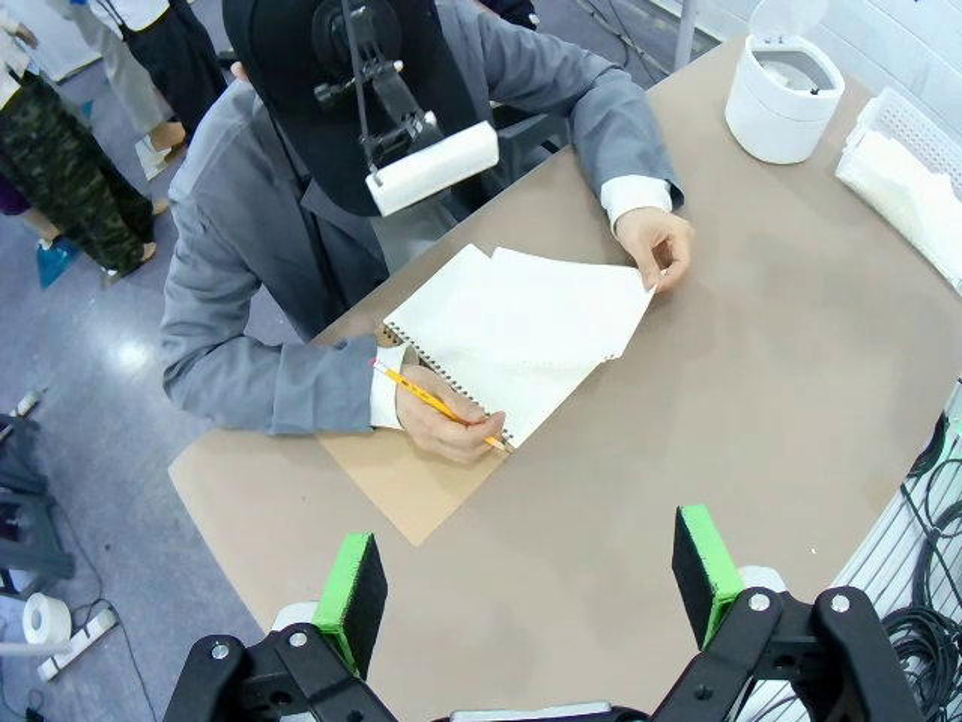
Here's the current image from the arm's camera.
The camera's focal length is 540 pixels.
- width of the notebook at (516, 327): 19.9 cm
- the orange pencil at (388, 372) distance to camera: 53.2 cm
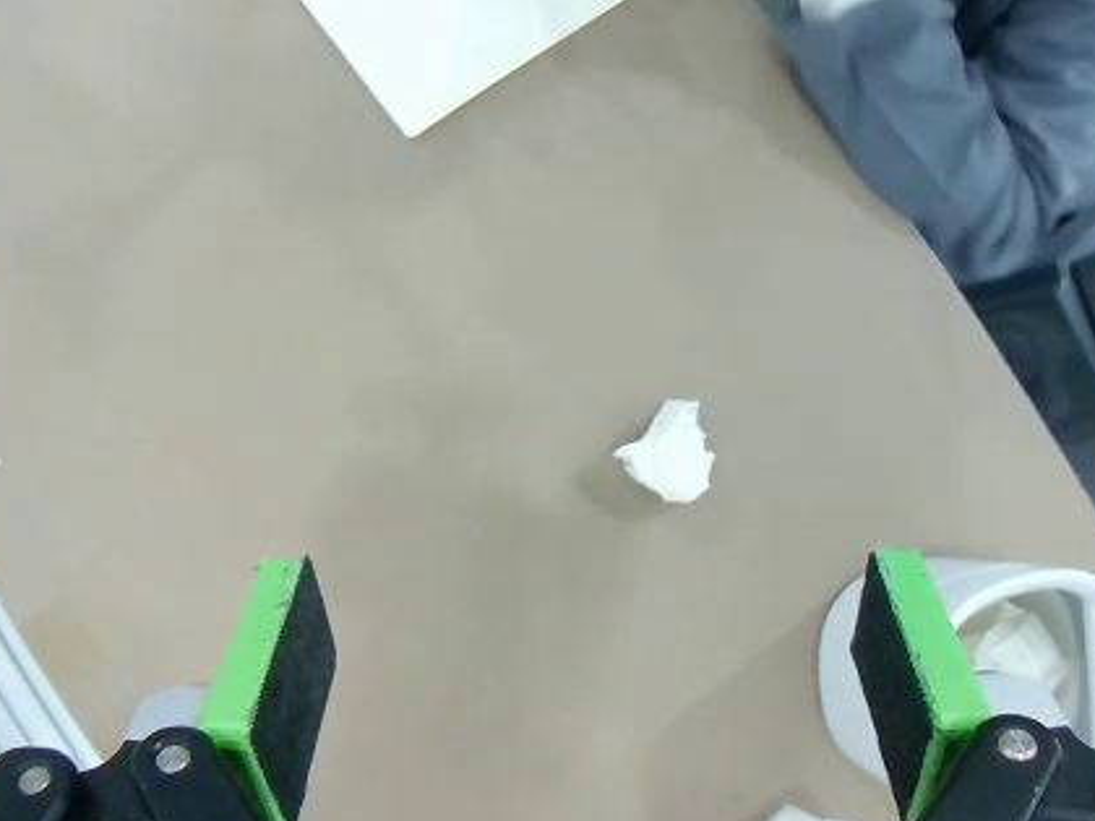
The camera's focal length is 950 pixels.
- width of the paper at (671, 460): 4.4 cm
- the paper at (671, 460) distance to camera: 50.5 cm
